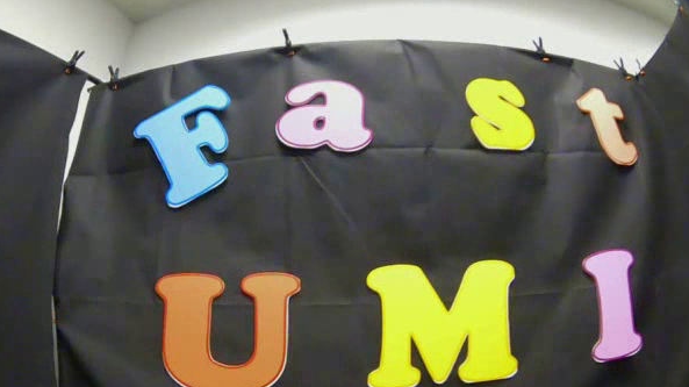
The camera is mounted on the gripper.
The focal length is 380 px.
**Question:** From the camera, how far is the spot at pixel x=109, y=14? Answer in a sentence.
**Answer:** The scene depth at the spot at pixel x=109, y=14 is 152.9 cm.

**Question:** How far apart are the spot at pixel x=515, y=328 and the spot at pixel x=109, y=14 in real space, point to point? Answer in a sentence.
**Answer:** The vector from the spot at pixel x=515, y=328 to the spot at pixel x=109, y=14 has a length of 231.9 cm.

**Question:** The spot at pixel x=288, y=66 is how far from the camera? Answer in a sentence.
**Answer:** The spot at pixel x=288, y=66 has a depth from the camera of 99.1 cm.

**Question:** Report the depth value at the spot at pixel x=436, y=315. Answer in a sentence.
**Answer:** Seen from the camera, the spot at pixel x=436, y=315 lies at a depth of 74.3 cm.

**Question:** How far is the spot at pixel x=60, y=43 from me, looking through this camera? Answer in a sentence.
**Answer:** The distance from the camera to the spot at pixel x=60, y=43 is 117.5 cm.

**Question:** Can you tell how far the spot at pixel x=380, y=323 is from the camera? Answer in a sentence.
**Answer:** From the viewpoint of this photo, the spot at pixel x=380, y=323 is 73.2 cm away.

